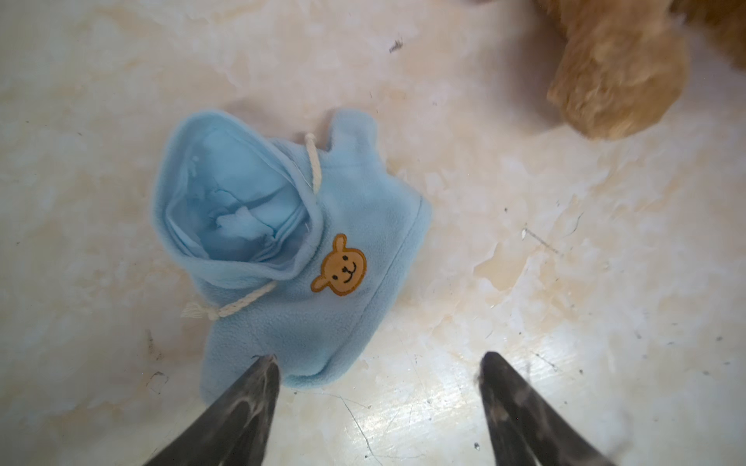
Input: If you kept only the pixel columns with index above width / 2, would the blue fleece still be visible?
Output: no
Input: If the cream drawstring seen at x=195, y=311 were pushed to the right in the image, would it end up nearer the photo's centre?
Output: yes
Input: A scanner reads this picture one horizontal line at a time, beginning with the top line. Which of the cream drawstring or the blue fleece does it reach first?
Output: the blue fleece
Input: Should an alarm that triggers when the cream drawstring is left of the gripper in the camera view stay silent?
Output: no
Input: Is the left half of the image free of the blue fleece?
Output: no
